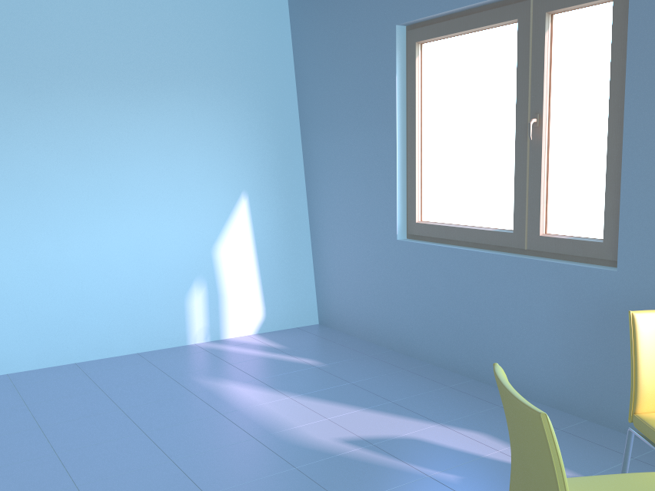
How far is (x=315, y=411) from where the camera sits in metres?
3.32

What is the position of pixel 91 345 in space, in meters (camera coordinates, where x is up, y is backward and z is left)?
(-0.62, -4.21, 1.47)

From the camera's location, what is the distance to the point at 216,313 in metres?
4.61

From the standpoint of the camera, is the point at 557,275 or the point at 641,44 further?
the point at 557,275

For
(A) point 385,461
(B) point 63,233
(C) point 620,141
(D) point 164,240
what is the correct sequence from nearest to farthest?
(A) point 385,461 < (C) point 620,141 < (B) point 63,233 < (D) point 164,240

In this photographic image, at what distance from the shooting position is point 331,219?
4.77 meters

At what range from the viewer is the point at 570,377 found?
10.6 ft

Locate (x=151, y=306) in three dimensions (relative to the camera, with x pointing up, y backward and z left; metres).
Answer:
(-0.39, -4.37, 1.14)

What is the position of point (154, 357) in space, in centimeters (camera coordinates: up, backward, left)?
(-71, -425, 109)

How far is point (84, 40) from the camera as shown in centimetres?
418

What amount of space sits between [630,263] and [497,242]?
780mm

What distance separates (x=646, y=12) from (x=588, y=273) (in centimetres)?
110

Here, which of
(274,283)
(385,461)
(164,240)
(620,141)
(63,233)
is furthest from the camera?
(274,283)

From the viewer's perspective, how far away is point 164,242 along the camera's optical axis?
14.5 feet

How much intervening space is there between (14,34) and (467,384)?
10.7 ft

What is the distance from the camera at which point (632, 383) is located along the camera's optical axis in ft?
7.49

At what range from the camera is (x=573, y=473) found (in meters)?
2.64

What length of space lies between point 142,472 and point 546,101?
2.46 metres

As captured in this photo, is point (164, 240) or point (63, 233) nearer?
point (63, 233)

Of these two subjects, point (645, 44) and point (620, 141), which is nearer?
point (645, 44)

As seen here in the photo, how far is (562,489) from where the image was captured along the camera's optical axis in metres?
1.44

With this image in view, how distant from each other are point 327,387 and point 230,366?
0.71 m

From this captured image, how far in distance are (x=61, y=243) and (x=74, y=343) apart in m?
0.62
